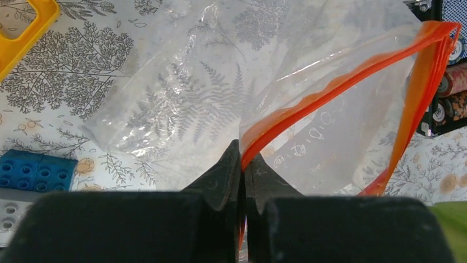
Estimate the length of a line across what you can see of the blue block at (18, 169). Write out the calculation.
Physical size ≈ 3.7 cm
Edges: (15, 189), (22, 151)
Size in pixels = √((22 - 15)² + (189 - 151)²) = 39 px
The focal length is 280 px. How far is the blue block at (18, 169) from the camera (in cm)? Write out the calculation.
Distance = focal length · physical size / size in pixels = 280 · 3.7 / 39 = 26.6 cm
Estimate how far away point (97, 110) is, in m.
0.298
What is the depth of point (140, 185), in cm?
33.5
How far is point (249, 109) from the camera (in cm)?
34.8
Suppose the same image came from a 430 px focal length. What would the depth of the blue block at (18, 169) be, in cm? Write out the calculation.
Distance = focal length · physical size / size in pixels = 430 · 3.7 / 39 = 40.8 cm
